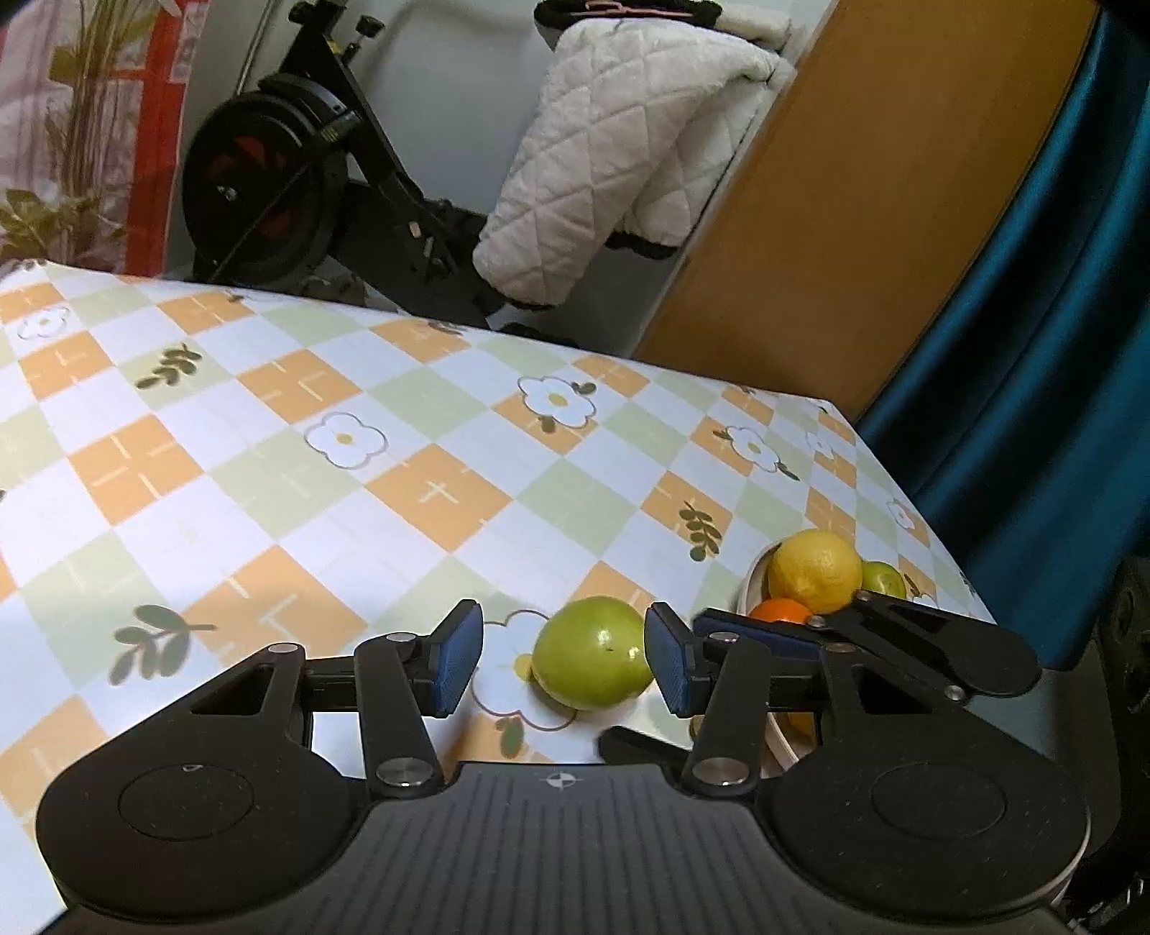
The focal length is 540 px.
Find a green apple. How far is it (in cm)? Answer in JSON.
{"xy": [594, 662], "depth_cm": 18.9}
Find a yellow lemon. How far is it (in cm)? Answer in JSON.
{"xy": [816, 569], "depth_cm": 26.4}
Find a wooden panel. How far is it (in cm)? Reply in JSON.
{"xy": [885, 180], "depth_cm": 46.5}
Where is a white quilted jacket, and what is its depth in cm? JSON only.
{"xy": [633, 144], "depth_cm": 60.5}
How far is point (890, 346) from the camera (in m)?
0.591
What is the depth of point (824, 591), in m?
0.261
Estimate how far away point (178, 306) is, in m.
0.281
